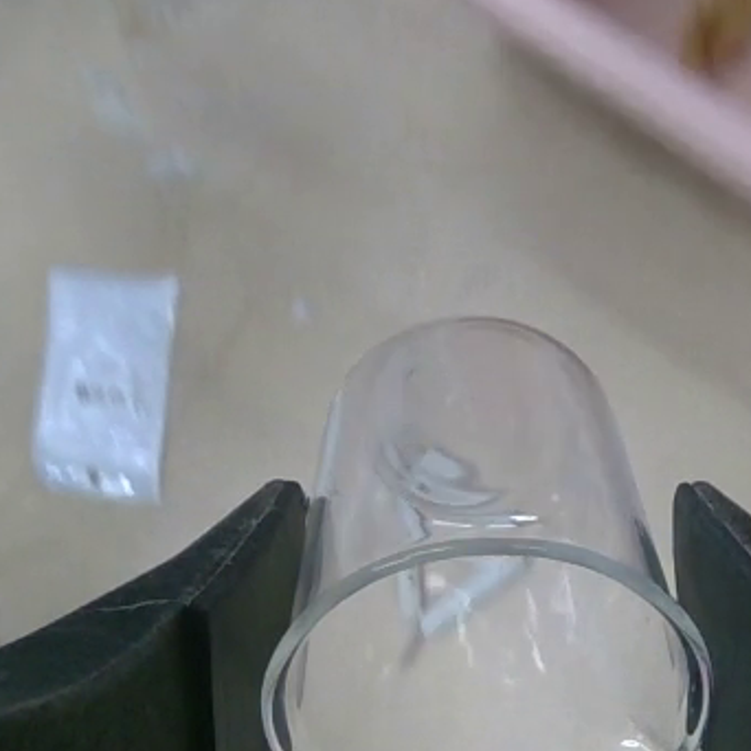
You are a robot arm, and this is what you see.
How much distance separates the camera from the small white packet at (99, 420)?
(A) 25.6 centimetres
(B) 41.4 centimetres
(B)
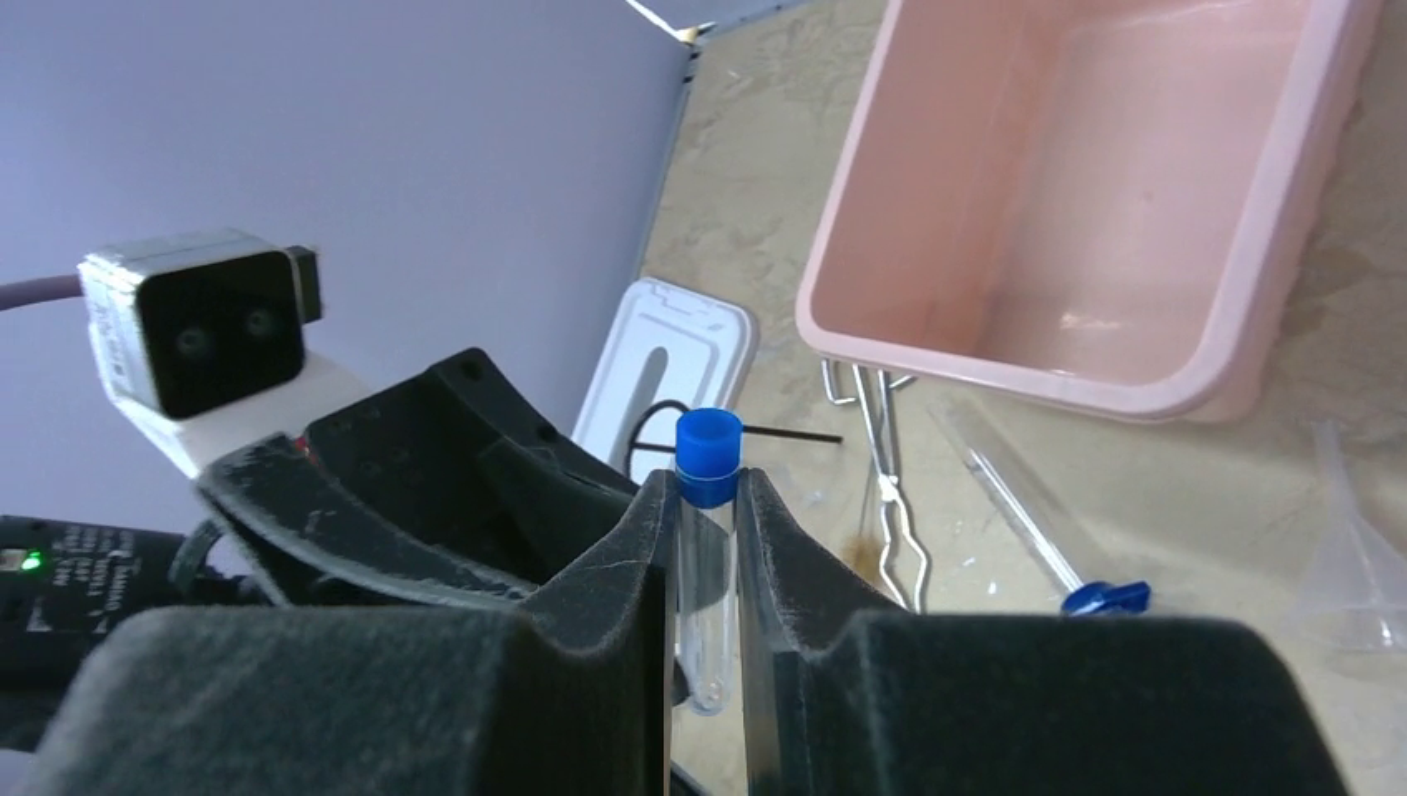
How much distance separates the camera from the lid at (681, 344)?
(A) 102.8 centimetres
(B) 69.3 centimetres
(B)
